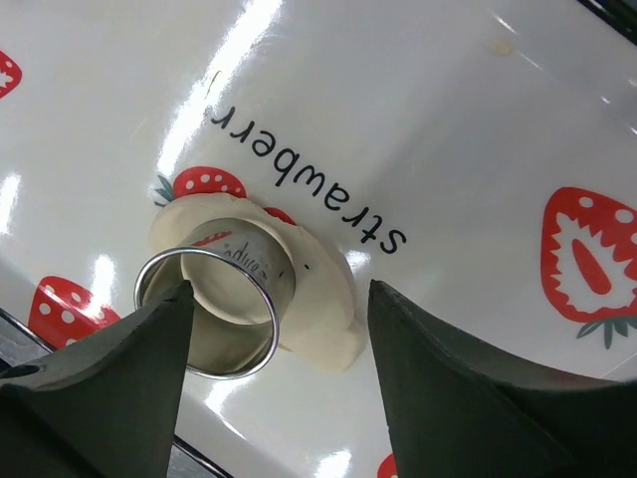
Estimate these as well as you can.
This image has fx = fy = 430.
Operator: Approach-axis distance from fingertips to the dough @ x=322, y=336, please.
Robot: 1.0cm
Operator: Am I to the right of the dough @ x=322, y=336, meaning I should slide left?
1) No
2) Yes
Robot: 1) No
